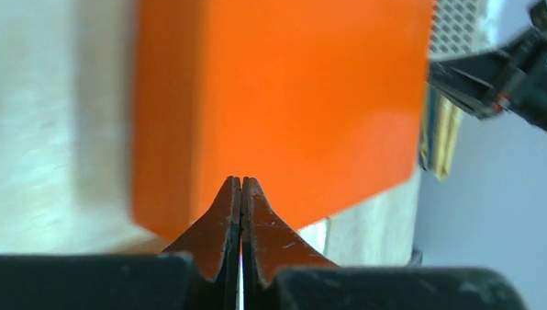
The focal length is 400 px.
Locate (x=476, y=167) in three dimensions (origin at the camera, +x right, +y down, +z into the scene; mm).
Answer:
(399, 24, 817)

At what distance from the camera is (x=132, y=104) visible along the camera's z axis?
0.23 meters

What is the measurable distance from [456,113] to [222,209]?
0.69 meters

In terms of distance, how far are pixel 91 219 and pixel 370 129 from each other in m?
0.23

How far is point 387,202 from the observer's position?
0.65 metres

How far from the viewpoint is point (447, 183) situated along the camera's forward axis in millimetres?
854

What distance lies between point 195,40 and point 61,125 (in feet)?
0.27

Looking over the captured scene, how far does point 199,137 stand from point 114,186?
0.07 meters

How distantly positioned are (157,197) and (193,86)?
0.07 meters

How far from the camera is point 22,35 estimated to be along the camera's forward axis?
16.9 cm

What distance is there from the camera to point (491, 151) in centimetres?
79.7

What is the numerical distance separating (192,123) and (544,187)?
77.9cm

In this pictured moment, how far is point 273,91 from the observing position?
22.7 cm

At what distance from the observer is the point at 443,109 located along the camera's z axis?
0.70 meters

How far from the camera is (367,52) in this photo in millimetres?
309

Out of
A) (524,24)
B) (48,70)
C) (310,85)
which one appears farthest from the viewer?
(524,24)

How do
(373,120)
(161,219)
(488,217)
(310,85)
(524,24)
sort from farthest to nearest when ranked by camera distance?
(488,217), (524,24), (373,120), (310,85), (161,219)

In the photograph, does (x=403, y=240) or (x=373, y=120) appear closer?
(x=373, y=120)

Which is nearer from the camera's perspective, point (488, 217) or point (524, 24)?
point (524, 24)

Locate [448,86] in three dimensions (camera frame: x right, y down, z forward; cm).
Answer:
(19.4, -7.7, 45.5)

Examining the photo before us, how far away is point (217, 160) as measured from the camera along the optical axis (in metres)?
0.20

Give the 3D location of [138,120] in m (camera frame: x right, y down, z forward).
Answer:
(-0.079, -0.020, 0.223)
